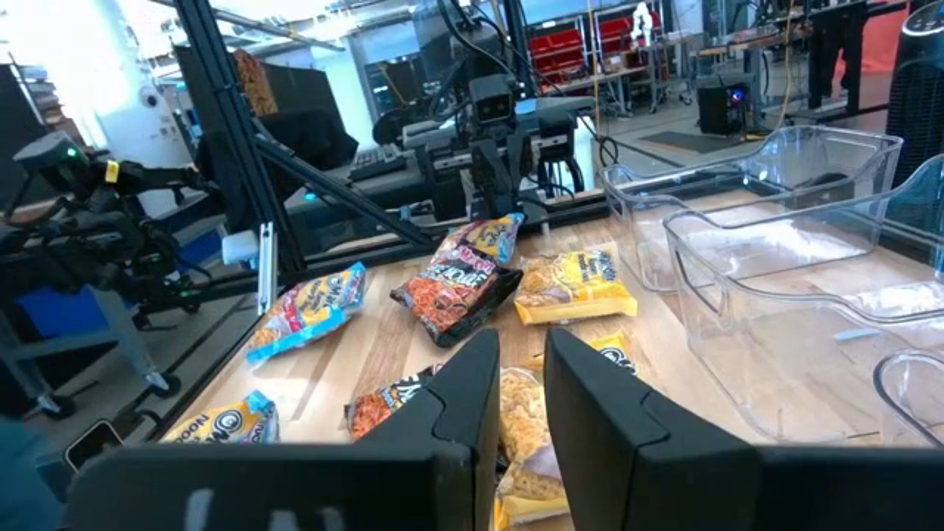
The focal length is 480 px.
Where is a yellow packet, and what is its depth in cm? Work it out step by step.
Location: (571, 288)
Endpoints: (518, 290), (620, 282)
Span in the image = √((620 - 518)² + (290 - 282)²) = 102 px
Physical span ≈ 10.2 cm
Depth = focal length · physical span / span in the image = 480 · 10.2 / 102 = 48.0 cm
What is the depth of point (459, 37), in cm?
58.4
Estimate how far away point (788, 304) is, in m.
0.408
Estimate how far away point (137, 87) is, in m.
3.687
